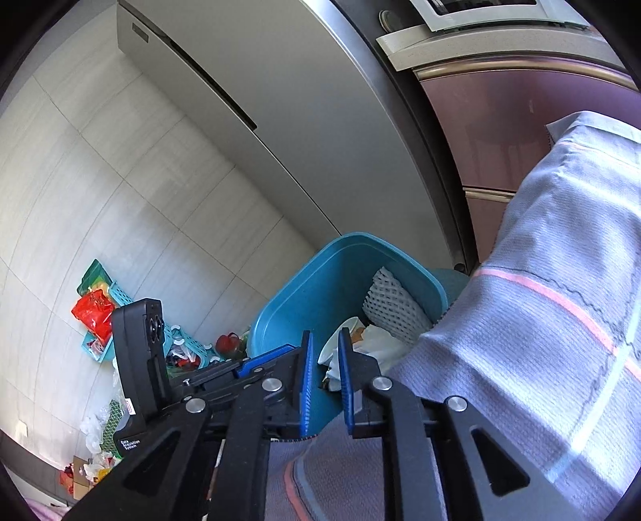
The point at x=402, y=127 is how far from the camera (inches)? approx. 17.2 inches
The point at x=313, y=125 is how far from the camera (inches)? approx. 22.1 inches
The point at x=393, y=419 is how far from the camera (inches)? approx. 2.4 inches
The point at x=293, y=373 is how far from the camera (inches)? approx. 3.4 inches
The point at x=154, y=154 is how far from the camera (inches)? approx. 33.3 inches
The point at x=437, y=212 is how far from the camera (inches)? approx. 23.2 inches
